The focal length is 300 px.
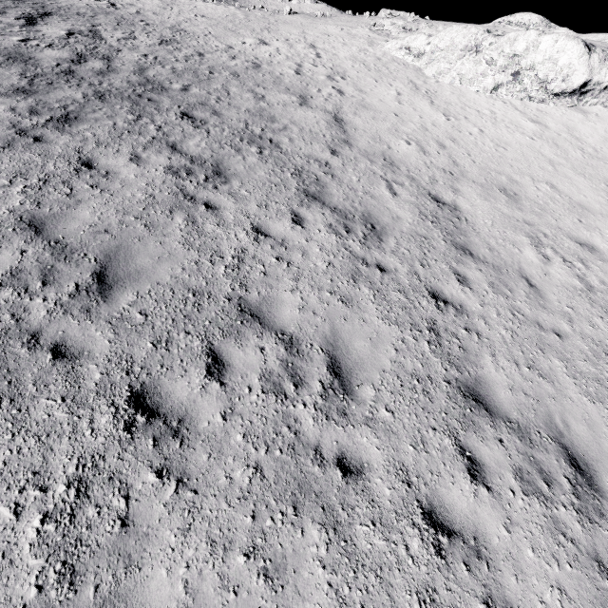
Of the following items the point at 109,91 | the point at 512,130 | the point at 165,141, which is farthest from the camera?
the point at 512,130

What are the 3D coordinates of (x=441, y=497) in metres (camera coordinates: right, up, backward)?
(1.88, -2.64, -4.16)

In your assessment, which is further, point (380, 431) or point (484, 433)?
point (484, 433)

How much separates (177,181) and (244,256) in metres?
2.78

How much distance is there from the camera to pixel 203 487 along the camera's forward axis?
356cm

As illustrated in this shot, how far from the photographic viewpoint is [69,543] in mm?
3010

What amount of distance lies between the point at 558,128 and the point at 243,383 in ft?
58.7

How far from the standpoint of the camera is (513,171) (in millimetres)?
11188

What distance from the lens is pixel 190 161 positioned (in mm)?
7762

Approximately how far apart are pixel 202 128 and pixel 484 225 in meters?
8.81

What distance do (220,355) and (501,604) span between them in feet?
15.3

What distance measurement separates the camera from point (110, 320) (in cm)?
454

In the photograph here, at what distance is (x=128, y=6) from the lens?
19859 mm

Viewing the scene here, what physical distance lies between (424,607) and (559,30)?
4047 centimetres

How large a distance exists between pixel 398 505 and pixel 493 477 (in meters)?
1.66

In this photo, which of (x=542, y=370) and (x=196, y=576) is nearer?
(x=196, y=576)

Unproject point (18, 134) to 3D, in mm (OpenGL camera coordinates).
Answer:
(-6386, 3794, -6801)

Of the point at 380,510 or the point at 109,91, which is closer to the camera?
the point at 380,510

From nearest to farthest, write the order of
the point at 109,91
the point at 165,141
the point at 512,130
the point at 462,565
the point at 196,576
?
the point at 196,576 → the point at 462,565 → the point at 165,141 → the point at 109,91 → the point at 512,130

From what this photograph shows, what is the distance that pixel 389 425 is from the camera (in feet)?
15.1

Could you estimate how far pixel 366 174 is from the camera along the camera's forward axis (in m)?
9.41

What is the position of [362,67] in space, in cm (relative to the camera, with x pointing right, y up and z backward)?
(328, 1326, -1708)

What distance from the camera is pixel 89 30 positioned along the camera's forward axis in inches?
542
